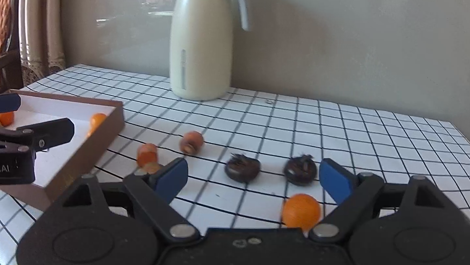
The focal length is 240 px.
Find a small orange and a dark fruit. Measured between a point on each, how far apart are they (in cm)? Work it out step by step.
Small orange: at (301, 209), depth ≈ 21.1 cm
Dark fruit: at (299, 171), depth ≈ 28.0 cm
Offset in the image plane ≈ 2.1 cm
Depth offset = 28.0 - 21.1 = 6.9 cm
Straight-line distance = √(offset in the image plane² + depth offset²) = √(2.1² + 6.9²) = 7.2 cm
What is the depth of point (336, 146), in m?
0.38
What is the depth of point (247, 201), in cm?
25.7
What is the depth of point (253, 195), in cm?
26.7
